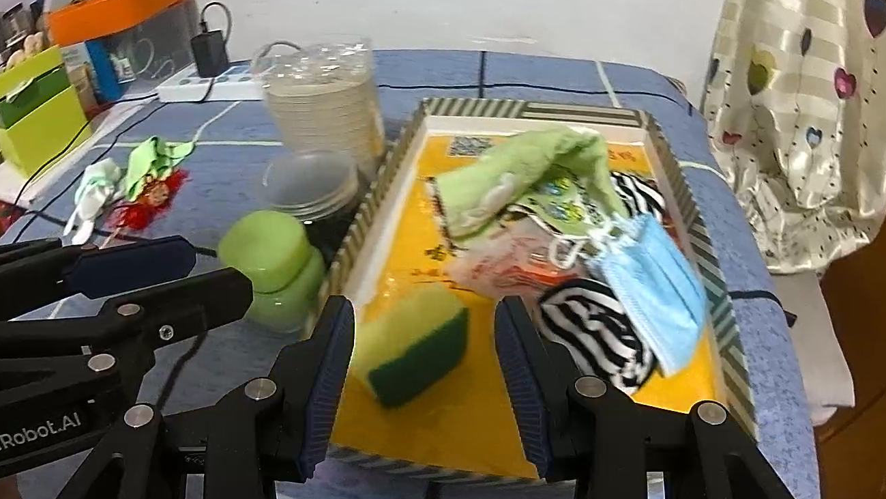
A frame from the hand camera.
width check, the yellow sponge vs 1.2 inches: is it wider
yes
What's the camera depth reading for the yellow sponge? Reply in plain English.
6.9 inches from the camera.
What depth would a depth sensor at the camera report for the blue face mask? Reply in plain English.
That's 7.4 inches.
